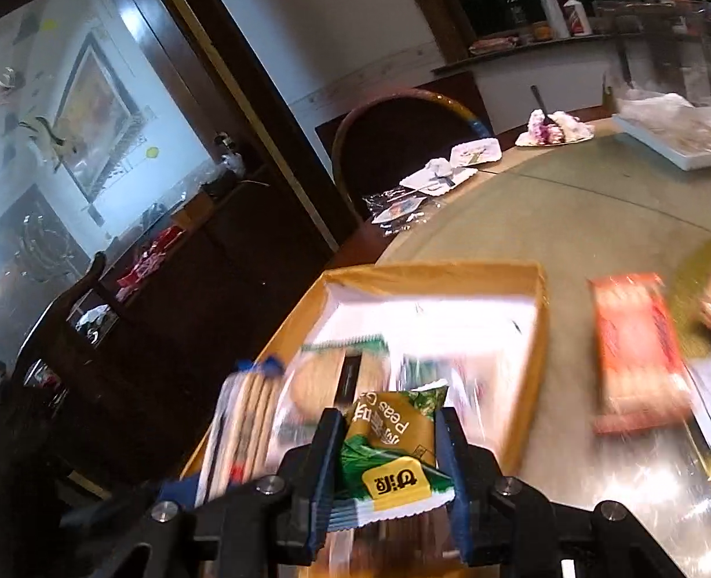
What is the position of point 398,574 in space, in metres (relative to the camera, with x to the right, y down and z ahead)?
(0.018, 0.135, 0.129)

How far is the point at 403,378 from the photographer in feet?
0.839

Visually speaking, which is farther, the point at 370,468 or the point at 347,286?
the point at 347,286

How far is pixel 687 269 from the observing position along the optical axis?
211mm

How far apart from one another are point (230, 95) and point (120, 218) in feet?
1.986

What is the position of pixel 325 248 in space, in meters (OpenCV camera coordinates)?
(-0.134, -0.181, 1.577)

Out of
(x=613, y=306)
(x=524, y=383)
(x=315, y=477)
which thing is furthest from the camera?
(x=613, y=306)

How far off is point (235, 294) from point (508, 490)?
117.9 centimetres

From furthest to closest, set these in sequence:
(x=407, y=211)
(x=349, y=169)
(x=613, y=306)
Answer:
(x=349, y=169), (x=407, y=211), (x=613, y=306)

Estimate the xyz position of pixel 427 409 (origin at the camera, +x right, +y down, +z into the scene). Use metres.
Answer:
(0.025, 0.042, 0.118)

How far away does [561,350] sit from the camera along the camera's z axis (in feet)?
0.834

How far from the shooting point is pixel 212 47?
114.0 centimetres

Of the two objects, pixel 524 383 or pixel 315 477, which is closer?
pixel 315 477

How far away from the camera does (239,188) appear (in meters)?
1.206

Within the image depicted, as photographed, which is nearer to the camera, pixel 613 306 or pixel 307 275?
pixel 613 306

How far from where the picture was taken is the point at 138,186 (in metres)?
1.051

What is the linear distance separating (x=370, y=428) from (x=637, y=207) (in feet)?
1.377

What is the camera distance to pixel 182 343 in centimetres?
96.6

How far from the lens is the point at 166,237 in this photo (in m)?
1.105

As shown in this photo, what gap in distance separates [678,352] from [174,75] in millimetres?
1642

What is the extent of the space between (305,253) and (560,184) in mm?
1153

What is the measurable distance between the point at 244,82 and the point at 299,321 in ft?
4.559

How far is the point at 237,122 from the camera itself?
1.218m
